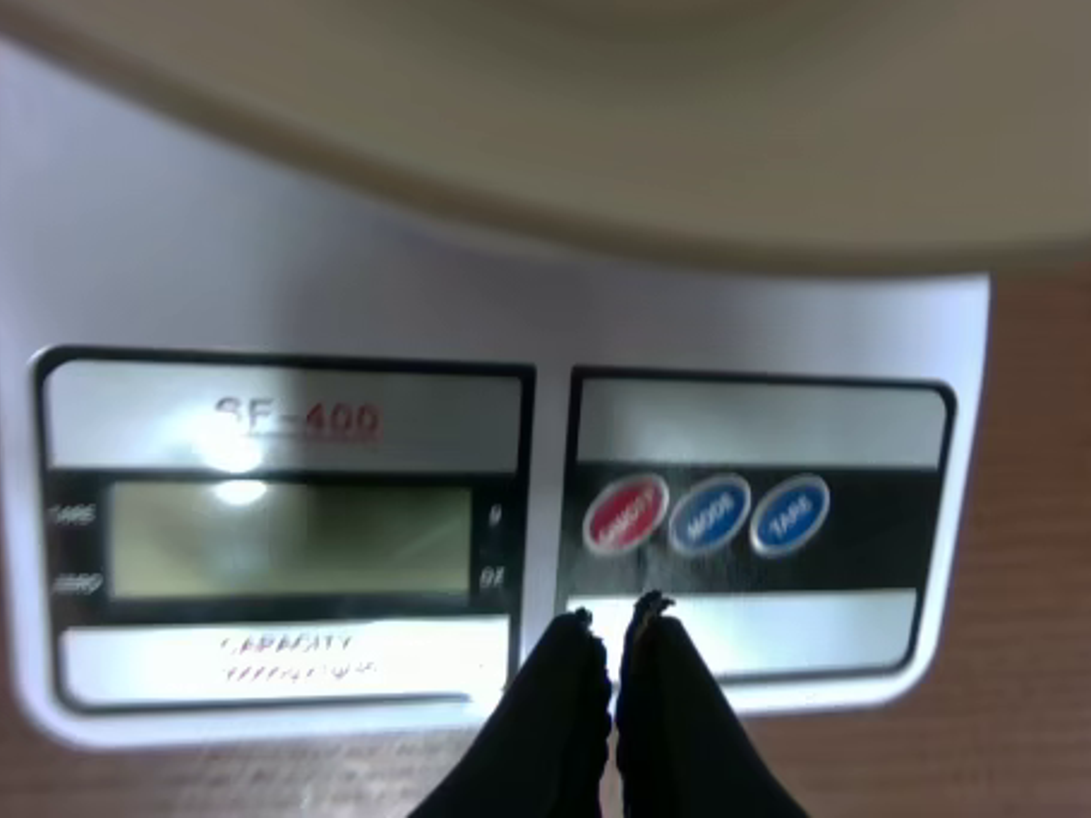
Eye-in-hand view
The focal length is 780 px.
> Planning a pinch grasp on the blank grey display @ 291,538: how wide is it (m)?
I'd put it at 0.017 meters.
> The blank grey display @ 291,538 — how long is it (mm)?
I'd say 50 millimeters.
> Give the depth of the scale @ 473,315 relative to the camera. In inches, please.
Looks like 4.5 inches.
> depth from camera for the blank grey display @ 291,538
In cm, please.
Roughly 11.6 centimeters.
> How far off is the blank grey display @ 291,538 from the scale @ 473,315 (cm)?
Roughly 4.3 centimeters.
